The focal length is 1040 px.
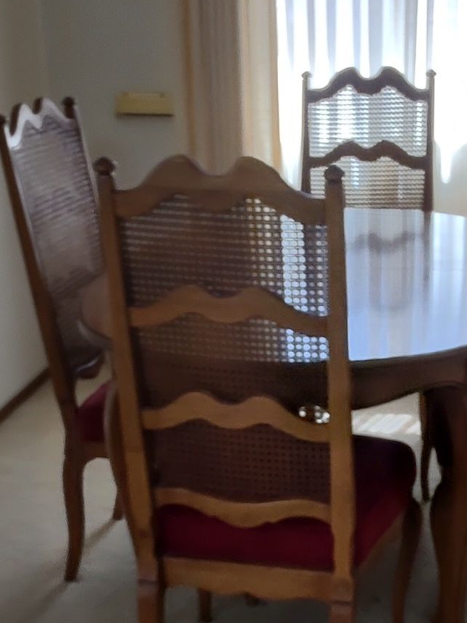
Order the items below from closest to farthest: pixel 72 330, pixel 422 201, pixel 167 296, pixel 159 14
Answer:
pixel 167 296 → pixel 72 330 → pixel 422 201 → pixel 159 14

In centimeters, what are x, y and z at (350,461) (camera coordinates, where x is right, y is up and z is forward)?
(20, -25, 171)

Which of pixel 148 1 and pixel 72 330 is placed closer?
pixel 72 330

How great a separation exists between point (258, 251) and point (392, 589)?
3.82ft

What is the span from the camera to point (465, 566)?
2.06 meters

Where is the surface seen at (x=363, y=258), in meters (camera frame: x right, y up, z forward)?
(0.30, 0.12, 2.46)

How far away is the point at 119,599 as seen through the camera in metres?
2.47

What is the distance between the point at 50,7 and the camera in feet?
13.3

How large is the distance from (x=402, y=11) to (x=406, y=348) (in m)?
2.20

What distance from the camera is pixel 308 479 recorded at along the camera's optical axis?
1777 mm

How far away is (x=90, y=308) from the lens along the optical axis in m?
2.17

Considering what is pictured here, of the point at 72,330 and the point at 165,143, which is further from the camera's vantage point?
the point at 165,143

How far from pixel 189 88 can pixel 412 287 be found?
1883mm

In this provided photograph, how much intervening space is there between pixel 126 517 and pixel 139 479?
153 millimetres

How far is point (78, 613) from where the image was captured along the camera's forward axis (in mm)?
2421

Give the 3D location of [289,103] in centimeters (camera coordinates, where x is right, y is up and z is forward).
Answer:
(21, 73, 384)

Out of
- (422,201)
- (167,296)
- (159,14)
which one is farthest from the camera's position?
(159,14)

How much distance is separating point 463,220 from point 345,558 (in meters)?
1.33

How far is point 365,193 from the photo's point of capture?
3301mm

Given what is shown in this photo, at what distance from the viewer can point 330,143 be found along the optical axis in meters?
3.30

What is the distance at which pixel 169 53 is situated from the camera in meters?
3.94

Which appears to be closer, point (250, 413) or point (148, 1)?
point (250, 413)

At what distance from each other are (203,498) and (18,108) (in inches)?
44.7
